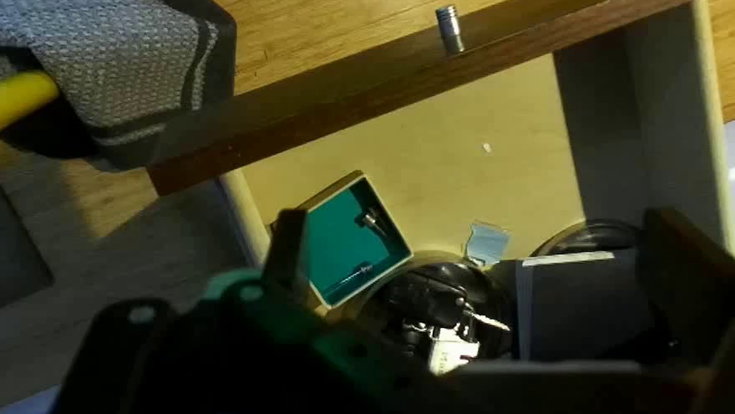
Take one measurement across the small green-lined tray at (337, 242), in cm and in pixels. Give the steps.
Physical size ≈ 7.5 cm
Edge pixels: (313, 195), (370, 286)
Size in pixels = √((370 − 313)² + (286 − 195)²) = 107 px
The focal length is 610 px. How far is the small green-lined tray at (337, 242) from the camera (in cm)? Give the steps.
Depth = focal length × physical size ÷ size in pixels = 610 × 7.5 ÷ 107 = 42.8 cm
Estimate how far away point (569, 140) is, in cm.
44.6
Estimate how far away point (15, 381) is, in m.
1.45
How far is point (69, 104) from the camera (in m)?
1.20
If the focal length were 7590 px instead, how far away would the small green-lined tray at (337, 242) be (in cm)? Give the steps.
Depth = focal length × physical size ÷ size in pixels = 7590 × 7.5 ÷ 107 = 532.0 cm
